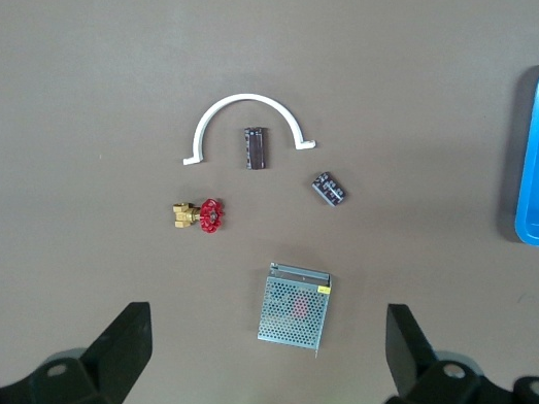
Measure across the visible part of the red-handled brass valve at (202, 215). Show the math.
Real span ≈ 7.1 cm
Opposite edges: (176, 215), (222, 215)
Span in pixels = 222 - 176 = 46 px
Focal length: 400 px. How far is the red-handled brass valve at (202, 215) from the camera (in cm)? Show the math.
Distance from the camera = focal length × real span / span in pixels = 400 × 7.1 / 46 = 61.7 cm
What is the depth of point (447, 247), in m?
0.625
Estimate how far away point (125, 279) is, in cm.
67.1
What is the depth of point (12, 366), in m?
0.717
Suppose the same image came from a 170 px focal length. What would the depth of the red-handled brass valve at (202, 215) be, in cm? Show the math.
Distance from the camera = focal length × real span / span in pixels = 170 × 7.1 / 46 = 26.2 cm
